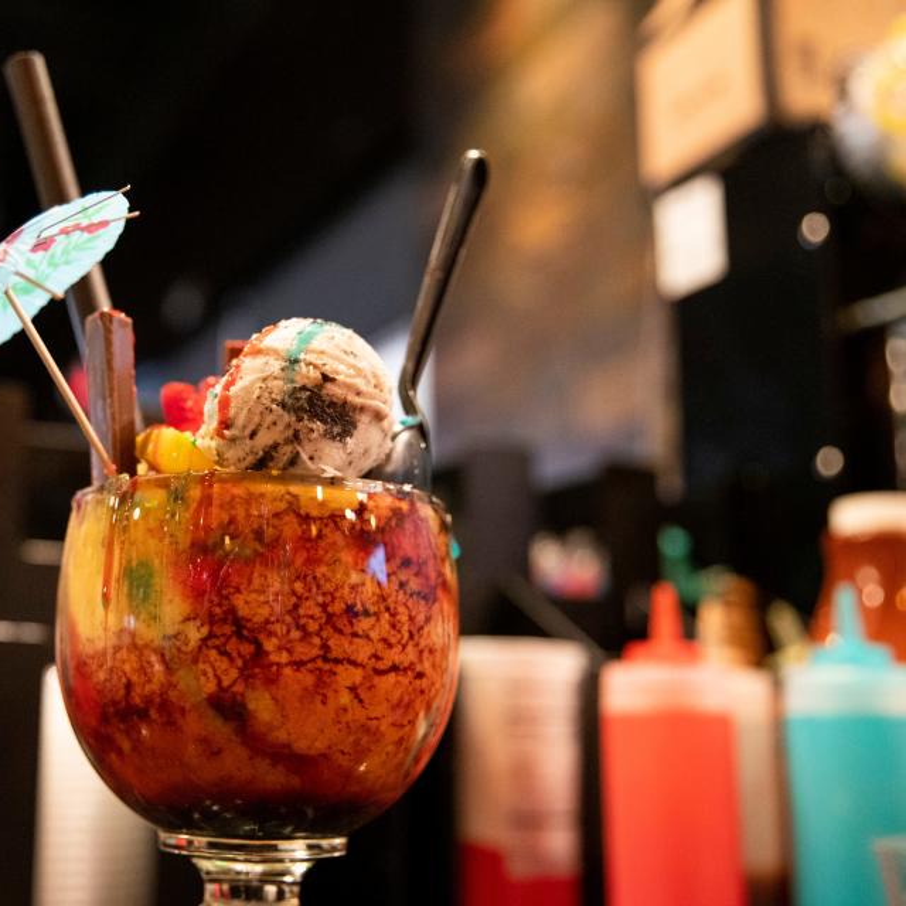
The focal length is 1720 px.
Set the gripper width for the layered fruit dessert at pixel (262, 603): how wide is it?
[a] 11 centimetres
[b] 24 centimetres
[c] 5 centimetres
a
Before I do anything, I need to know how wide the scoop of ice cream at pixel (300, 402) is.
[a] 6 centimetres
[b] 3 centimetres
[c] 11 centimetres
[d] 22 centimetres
a
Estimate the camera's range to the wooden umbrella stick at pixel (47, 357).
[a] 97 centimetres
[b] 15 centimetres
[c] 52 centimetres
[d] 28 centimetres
c
